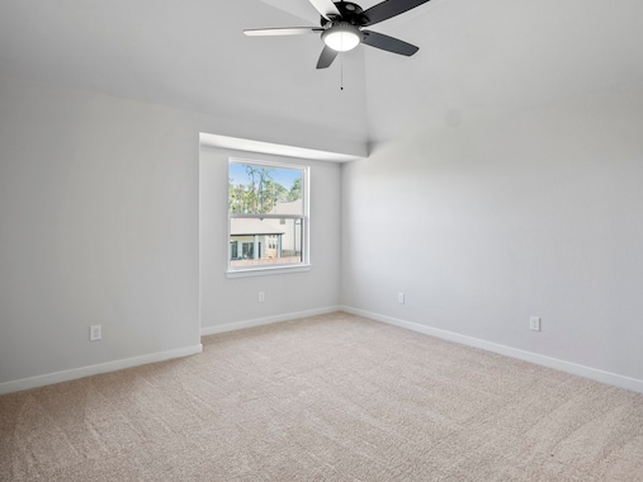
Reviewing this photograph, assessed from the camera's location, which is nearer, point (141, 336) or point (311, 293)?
point (141, 336)

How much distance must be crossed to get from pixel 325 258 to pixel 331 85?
2.31m

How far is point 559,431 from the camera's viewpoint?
237 cm

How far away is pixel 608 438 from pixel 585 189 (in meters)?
1.85

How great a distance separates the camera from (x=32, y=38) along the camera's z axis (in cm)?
280

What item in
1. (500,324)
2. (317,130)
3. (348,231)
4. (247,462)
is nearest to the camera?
(247,462)

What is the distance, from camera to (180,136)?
148 inches

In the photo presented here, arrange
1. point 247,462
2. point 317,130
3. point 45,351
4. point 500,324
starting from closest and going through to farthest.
point 247,462, point 45,351, point 500,324, point 317,130

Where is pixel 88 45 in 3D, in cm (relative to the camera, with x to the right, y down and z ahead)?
(-167, -141, 294)

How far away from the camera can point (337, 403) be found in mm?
2811

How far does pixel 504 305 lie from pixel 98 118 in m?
3.91

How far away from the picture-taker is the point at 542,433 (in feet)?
7.75

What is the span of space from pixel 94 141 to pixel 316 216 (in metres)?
2.75

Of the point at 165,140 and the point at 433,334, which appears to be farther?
the point at 433,334

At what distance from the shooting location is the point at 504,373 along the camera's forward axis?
130 inches

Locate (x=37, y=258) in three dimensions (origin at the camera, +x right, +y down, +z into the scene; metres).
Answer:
(-2.13, 0.13, 3.15)

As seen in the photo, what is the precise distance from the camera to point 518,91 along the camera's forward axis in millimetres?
3420

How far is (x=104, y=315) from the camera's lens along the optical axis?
3.44 m

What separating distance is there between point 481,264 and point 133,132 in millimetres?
3426

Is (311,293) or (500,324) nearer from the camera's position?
(500,324)

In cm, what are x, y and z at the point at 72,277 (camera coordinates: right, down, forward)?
(-195, 28, 328)

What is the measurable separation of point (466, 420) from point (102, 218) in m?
3.13

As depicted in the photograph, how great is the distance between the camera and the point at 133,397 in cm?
297
